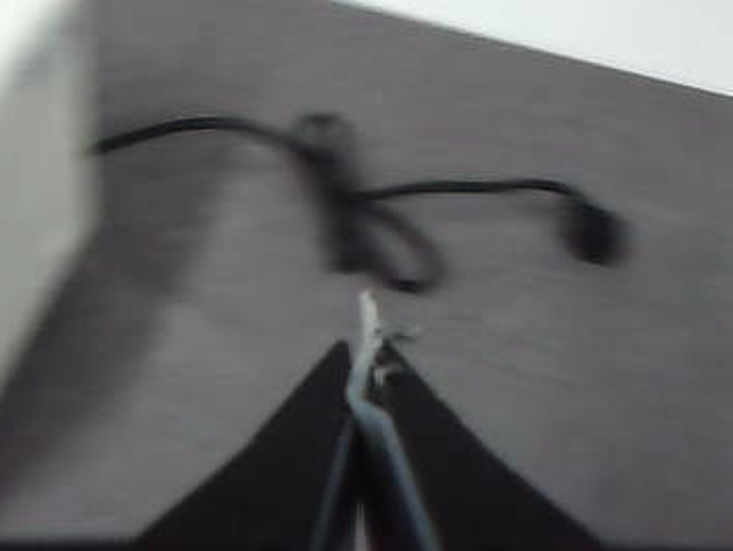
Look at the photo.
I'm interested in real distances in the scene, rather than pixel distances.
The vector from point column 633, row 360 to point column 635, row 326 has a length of 0.025 m.
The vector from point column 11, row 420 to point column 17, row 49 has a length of 0.207 m.
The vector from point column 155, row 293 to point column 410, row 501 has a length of 0.478 m.
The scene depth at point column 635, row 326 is 0.590 m.
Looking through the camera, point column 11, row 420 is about 0.489 m away.
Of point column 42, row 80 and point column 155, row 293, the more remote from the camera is point column 155, row 293.
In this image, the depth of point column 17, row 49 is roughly 0.368 m.
